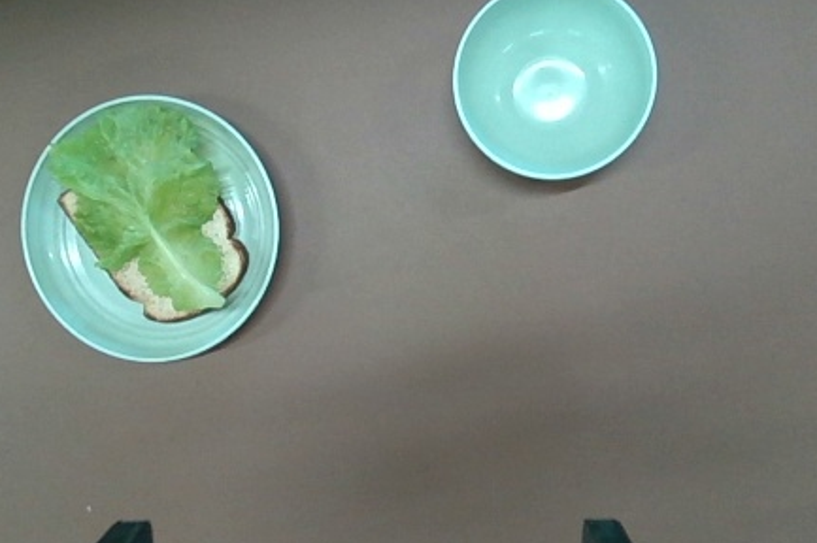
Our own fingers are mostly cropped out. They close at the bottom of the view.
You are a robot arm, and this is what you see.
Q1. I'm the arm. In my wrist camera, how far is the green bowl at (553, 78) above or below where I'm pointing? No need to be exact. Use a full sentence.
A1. The TCP, moving up or down in the tool frame to center on the green bowl at (553, 78), needs to go 16 cm up.

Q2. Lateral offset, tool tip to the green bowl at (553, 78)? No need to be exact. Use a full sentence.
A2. For the fingers to line up with the green bowl at (553, 78), the hand should shift 11 cm right.

